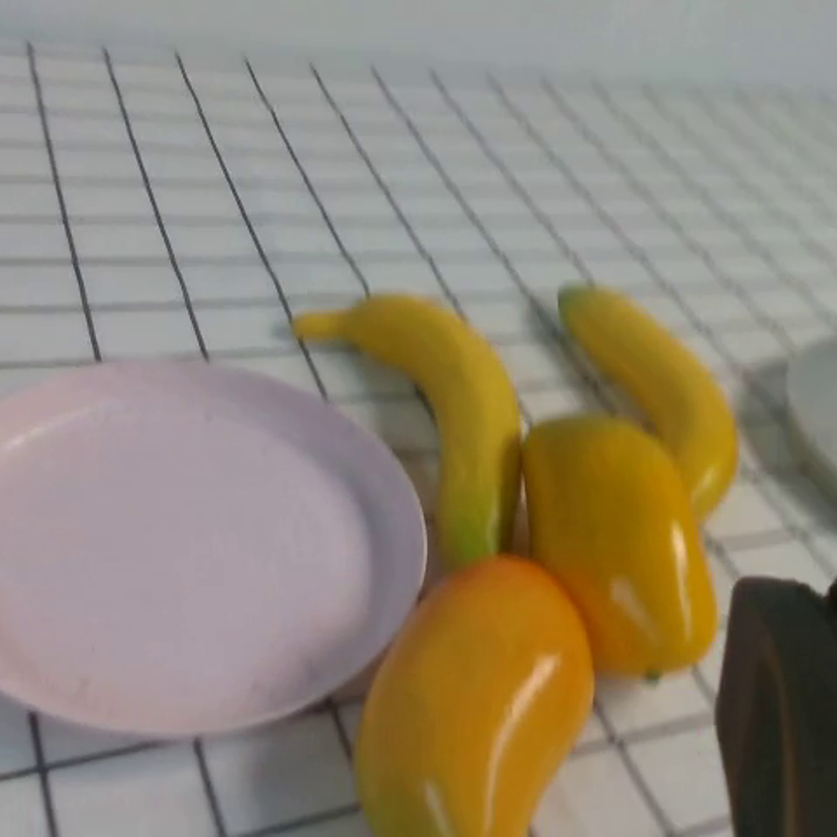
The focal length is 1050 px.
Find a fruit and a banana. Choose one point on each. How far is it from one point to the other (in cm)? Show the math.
Fruit: pixel (478, 701), depth ≈ 31.0 cm
Banana: pixel (401, 330), depth ≈ 49.1 cm
Difference across the image ≈ 13.0 cm
Depth difference = 49.1 - 31.0 = 18.1 cm
Straight-line distance = √(difference across the image² + depth difference²) = √(13.0² + 18.1²) = 22.3 cm
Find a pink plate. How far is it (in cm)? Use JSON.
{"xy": [164, 550], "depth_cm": 39.4}
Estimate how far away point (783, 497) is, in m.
0.475
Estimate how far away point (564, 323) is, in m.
0.553
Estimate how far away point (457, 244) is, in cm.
59.6
